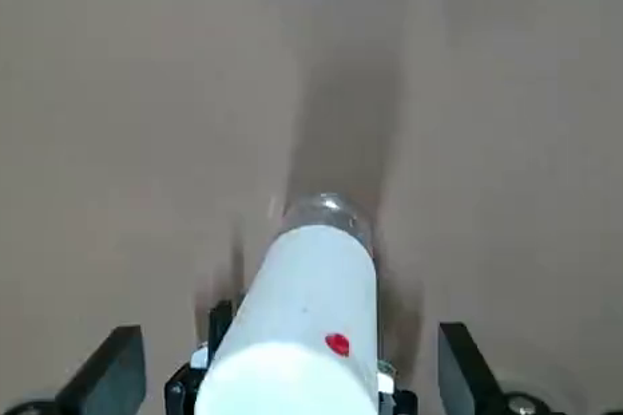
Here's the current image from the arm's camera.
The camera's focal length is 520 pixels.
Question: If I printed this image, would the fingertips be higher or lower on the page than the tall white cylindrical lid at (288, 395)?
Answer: The fingertips are higher in the image.

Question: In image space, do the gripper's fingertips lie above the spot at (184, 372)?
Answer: Yes.

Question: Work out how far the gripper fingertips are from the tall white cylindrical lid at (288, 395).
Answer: Estimated at 0.9 inches.

